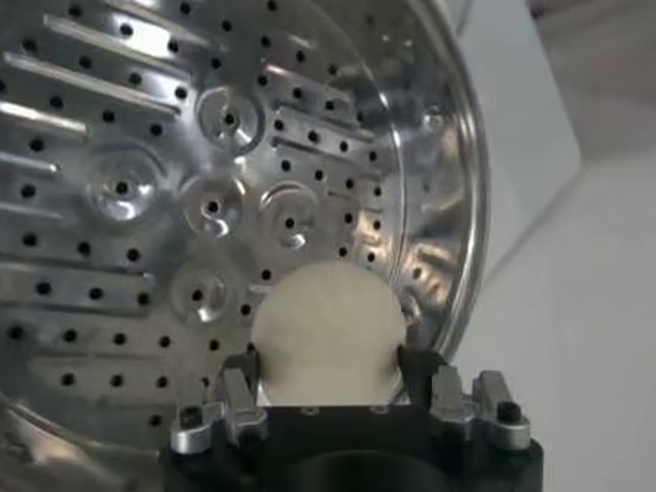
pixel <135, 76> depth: 25 cm.
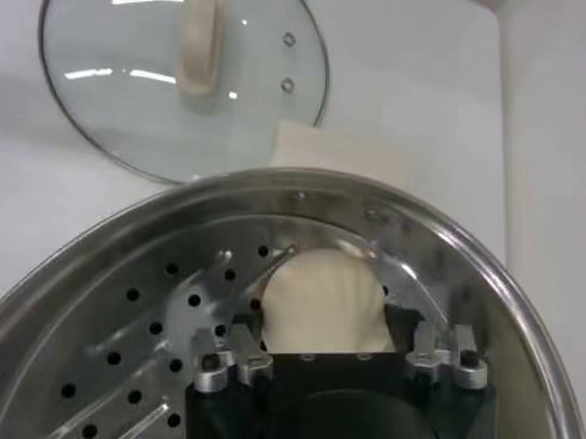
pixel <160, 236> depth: 24 cm.
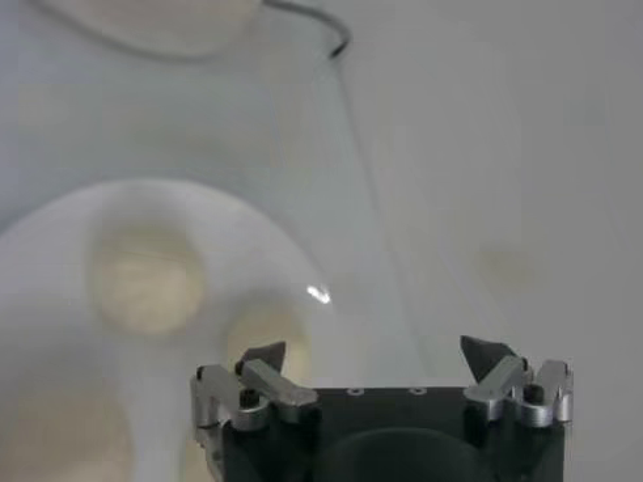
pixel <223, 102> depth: 47 cm.
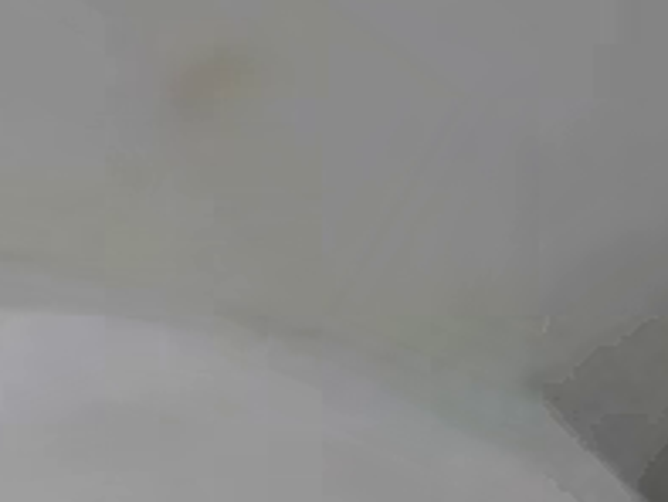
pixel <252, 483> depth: 46 cm.
